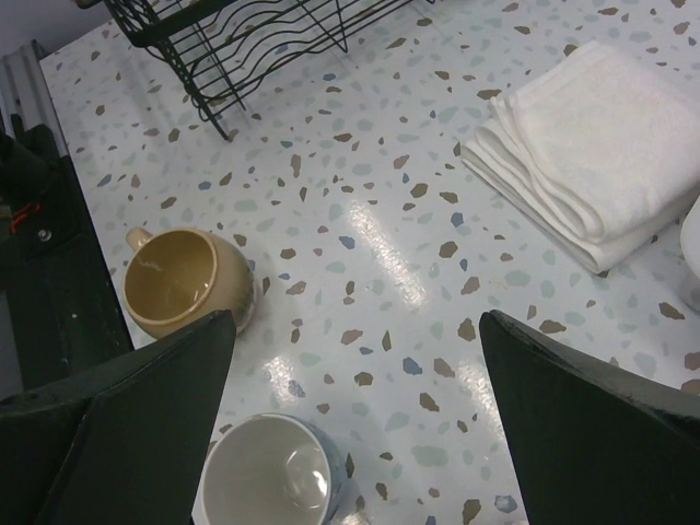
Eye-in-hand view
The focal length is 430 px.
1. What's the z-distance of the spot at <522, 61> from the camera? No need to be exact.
47 centimeters
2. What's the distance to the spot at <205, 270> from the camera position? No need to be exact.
40 centimeters
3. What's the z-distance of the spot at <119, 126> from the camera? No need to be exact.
55 centimeters
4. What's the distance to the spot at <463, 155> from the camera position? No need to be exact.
43 centimeters
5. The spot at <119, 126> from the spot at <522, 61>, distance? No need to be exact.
50 centimeters
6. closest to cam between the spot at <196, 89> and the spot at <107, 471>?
the spot at <107, 471>
